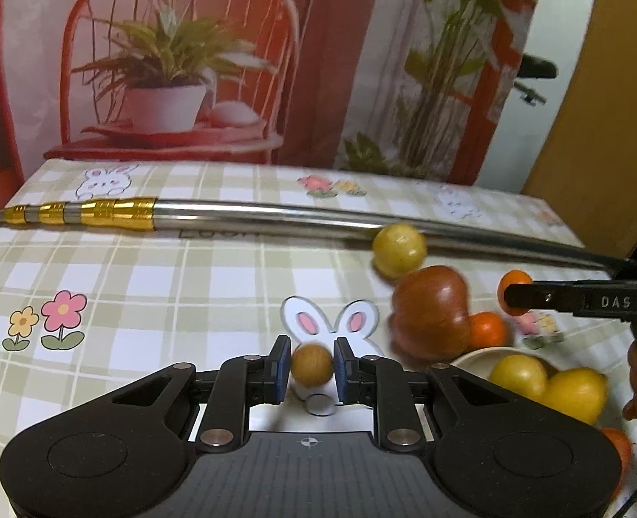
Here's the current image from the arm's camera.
Query: Can you see whether the spot at <477, 202> or the spot at <466, 294> is farther from the camera?
Result: That would be the spot at <477, 202>.
Query: Identify whichever of the spot at <499, 384> and the spot at <415, 245> lies farther from the camera.
Result: The more distant is the spot at <415, 245>.
Query: is the spot at <418, 272> nearer to camera compared to the spot at <546, 209>
(Y/N)
Result: Y
Query: Tell me if the spot at <342, 233> is nearer to the camera than 16 in. (Y/N)
Result: Y
Query: Measure the spot at <477, 202> to the spot at <466, 294>, straight line.
Result: Approximately 12.5 in.
